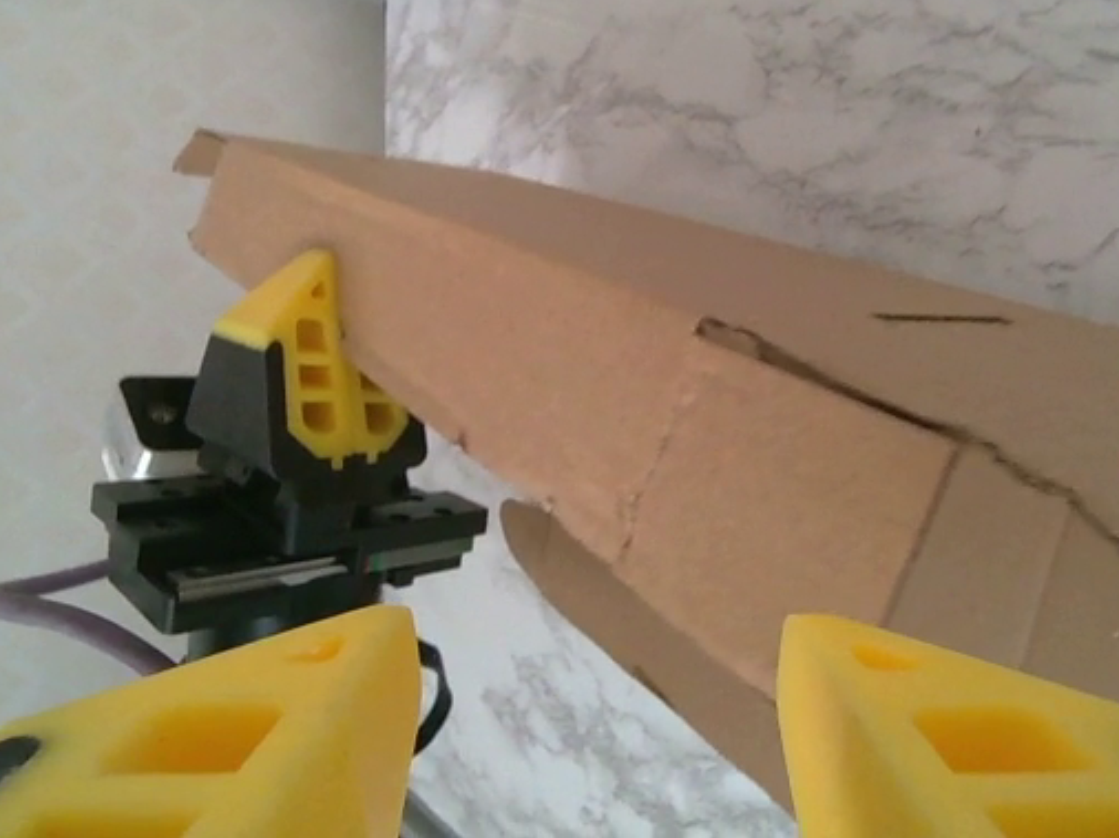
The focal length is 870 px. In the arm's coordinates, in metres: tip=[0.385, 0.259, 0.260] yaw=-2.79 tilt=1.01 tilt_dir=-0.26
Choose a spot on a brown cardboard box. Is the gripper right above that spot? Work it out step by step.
Brown cardboard box: at (750, 432)
Going straight down, the gripper lands at: (853, 593)
Error right in the picture ~ -0.020 m
Error up in the picture ~ 0.021 m
Picture right, in the arm's axes = (cos(yaw), sin(yaw)) = (cos(-2.79), sin(-2.79)) = (-0.939, -0.344)
Picture up, in the arm's axes = (-sin(yaw), cos(yaw)) = (0.344, -0.939)
Move = error right * picture right + error up * picture up = -0.020 * (-0.939, -0.344) + 0.021 * (0.344, -0.939) = (0.026, -0.013) m
Goal = tip + move = (0.385, 0.259) + (0.026, -0.013) = (0.411, 0.246) m
Length of the move = sqrt(0.026**2 + (-0.013)**2) = 0.029 m
Lined up (within 0.02 m)? 0.029 >= 0.02, so no
